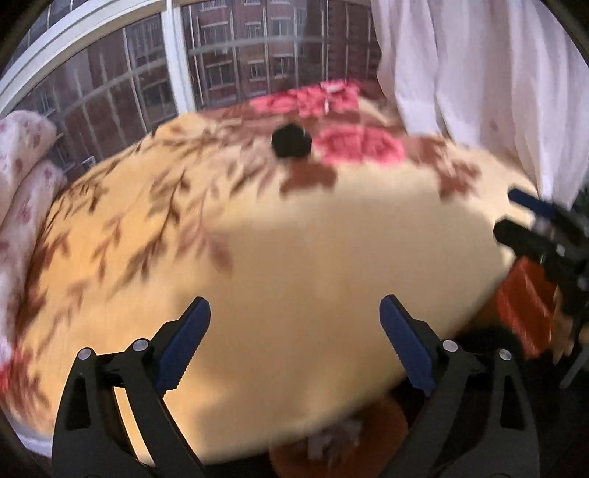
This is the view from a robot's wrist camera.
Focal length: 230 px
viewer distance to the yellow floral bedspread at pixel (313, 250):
0.229 meters
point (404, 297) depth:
0.176 meters
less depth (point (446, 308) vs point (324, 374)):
point (324, 374)
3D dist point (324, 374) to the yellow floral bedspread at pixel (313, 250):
0.123 meters
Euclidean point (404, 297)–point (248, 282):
0.139 meters
